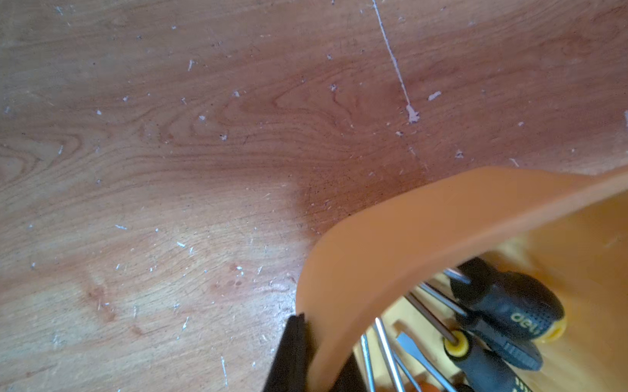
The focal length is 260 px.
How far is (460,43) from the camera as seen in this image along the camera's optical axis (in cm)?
17.2

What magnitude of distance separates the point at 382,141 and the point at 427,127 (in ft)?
0.108

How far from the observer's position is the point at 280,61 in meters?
0.163

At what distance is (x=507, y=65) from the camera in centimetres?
17.8

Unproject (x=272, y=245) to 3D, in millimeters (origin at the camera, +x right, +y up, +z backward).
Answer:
(-28, -31, -180)

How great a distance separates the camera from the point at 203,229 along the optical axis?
0.570 ft

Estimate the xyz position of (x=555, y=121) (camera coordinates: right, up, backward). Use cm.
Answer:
(17.5, 5.1, -18.7)

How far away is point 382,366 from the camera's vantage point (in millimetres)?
194

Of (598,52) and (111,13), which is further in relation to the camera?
(598,52)

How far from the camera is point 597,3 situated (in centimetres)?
17.7

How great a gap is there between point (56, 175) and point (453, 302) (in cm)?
27.6

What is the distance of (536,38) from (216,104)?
224mm

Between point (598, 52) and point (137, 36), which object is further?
point (598, 52)

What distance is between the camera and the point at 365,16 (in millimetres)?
164

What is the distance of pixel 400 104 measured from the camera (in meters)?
0.174

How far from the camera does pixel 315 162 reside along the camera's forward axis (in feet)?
0.572

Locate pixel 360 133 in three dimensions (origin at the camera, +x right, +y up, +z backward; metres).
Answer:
(0.032, 0.040, -0.174)

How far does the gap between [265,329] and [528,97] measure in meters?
0.244

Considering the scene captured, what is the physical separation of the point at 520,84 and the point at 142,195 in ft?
0.882

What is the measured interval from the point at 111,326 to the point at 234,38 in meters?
0.198
